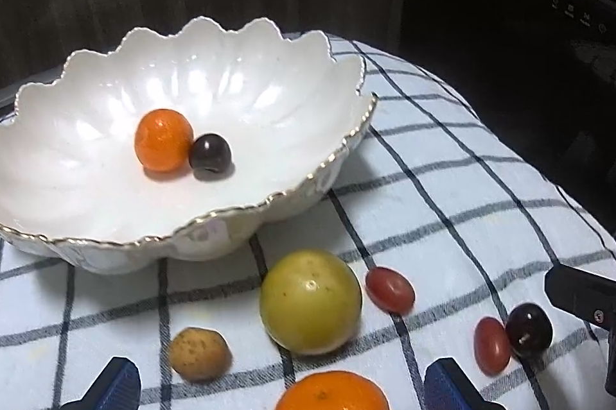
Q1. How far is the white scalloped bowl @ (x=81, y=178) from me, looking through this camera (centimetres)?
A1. 27.7 cm

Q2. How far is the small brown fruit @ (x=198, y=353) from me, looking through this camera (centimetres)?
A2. 16.7 cm

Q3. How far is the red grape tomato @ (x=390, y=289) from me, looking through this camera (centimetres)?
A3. 19.4 cm

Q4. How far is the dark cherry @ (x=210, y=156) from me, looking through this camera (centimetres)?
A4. 25.2 cm

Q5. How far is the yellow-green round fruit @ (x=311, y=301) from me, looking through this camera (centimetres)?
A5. 16.4 cm

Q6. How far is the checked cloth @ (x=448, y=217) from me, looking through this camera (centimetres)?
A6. 24.0 cm

